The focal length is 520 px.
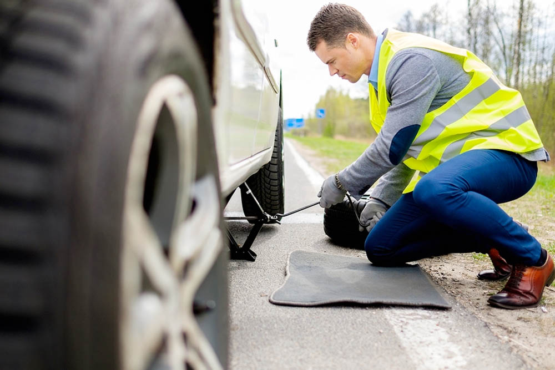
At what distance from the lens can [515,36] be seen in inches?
615

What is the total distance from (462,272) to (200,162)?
224cm

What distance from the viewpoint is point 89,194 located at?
62 centimetres

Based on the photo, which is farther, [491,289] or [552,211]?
[552,211]

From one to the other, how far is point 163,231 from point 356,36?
83.7 inches

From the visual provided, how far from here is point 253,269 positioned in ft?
9.25

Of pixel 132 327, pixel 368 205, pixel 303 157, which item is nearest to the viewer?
pixel 132 327

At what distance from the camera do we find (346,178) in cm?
271

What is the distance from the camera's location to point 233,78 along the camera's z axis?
147 cm

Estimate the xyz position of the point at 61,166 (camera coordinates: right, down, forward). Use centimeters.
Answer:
(-25, -2, 61)

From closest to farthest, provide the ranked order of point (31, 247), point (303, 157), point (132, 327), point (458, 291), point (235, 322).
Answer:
point (31, 247) → point (132, 327) → point (235, 322) → point (458, 291) → point (303, 157)

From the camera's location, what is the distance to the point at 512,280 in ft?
7.57

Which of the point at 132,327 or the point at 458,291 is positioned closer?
the point at 132,327

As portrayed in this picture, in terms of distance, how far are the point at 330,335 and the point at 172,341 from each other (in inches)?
42.2

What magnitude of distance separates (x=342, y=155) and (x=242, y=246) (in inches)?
534

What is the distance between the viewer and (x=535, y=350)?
1777mm

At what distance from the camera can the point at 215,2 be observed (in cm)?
118

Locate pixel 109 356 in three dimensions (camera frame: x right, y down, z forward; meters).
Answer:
(-0.21, 0.22, 0.66)

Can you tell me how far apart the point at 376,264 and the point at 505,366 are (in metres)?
1.23

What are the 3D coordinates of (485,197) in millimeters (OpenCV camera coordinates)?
(926, 57, 2326)

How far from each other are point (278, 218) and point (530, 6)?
576 inches

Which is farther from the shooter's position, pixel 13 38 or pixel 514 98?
pixel 514 98

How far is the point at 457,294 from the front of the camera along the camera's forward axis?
8.00 feet
